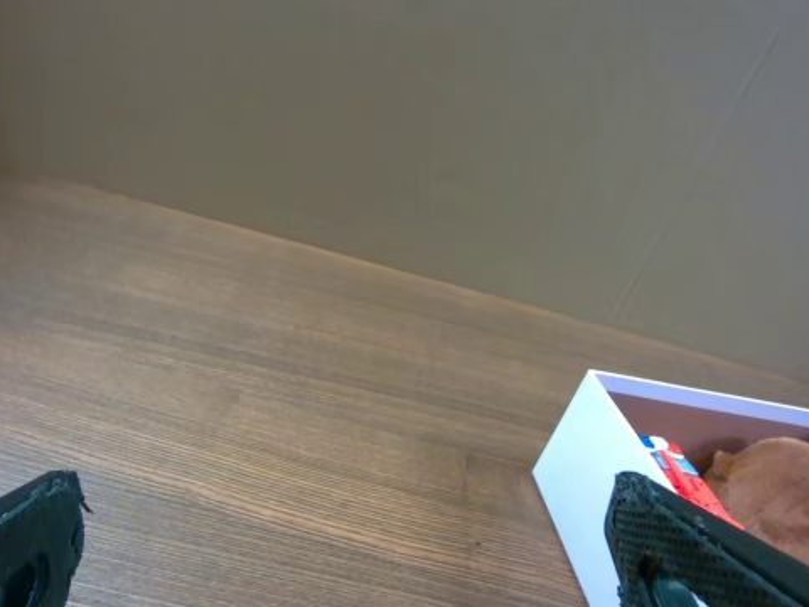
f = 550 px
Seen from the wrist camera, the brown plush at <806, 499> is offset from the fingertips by 258 mm to the right.
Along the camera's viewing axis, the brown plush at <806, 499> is 305 mm out.
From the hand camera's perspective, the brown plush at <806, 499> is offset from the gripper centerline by 160 mm down.
